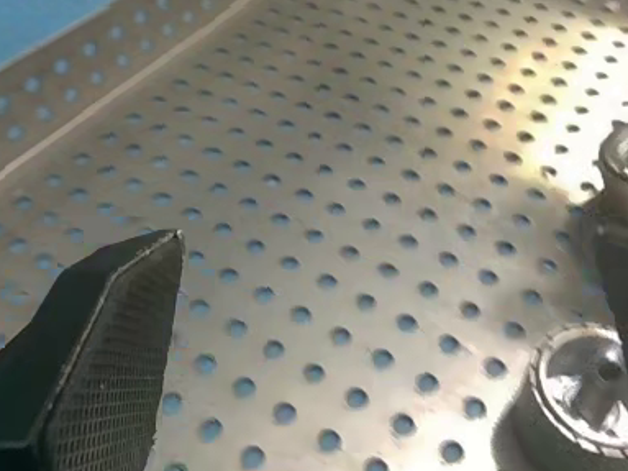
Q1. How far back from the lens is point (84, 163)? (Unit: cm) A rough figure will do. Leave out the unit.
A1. 27

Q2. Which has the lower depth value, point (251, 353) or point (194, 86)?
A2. point (251, 353)

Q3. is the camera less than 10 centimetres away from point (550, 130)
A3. no

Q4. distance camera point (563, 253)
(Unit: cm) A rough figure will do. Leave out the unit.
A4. 22

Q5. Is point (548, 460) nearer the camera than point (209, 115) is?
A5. yes

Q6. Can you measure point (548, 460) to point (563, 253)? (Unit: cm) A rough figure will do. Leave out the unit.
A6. 7

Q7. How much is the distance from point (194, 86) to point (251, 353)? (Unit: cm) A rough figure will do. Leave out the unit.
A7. 14

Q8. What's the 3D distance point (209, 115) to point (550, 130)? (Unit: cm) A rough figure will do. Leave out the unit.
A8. 14

